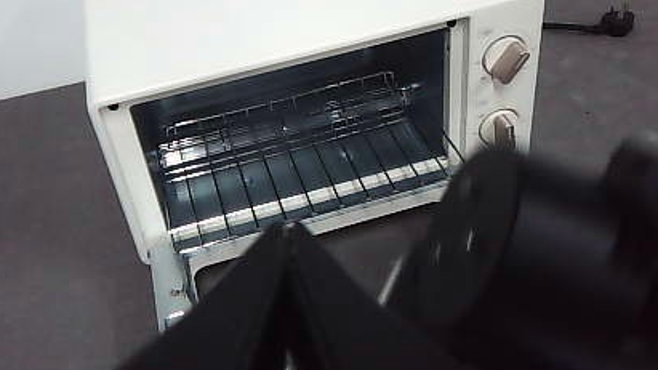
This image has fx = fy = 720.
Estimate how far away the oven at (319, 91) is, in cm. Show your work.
True span ~ 36.0 cm
Opposite edges: (106, 162), (543, 17)
Span in the image = sqrt((543 - 106)**2 + (162 - 17)**2) = 460 px
Depth = focal length * true span / span in the image = 720 * 36.0 / 460 = 56.3 cm
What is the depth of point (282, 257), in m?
0.113
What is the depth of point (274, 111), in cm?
76.1
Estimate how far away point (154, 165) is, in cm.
63.9
